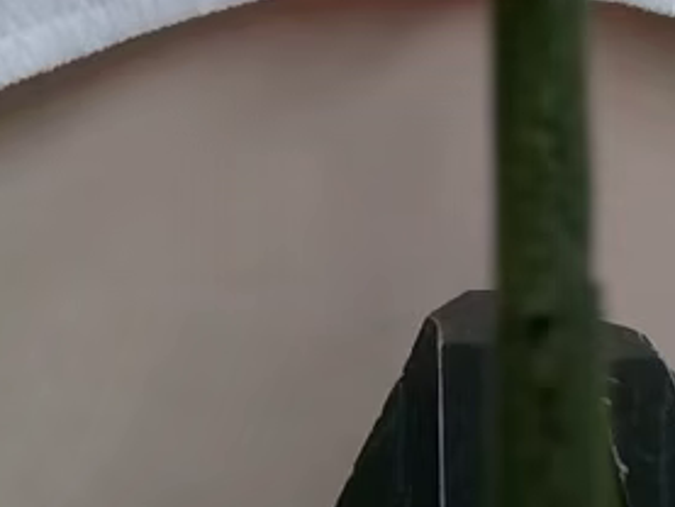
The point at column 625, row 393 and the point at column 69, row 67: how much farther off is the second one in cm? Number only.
9.7

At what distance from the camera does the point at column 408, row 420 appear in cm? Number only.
7.5

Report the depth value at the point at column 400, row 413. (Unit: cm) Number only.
7.6

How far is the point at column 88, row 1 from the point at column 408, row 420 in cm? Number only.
10.8

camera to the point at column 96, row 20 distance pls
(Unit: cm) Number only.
15.8

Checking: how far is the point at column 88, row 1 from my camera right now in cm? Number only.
15.8

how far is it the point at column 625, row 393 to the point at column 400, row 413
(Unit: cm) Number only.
1.8

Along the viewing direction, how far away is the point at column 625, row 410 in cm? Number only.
7.2

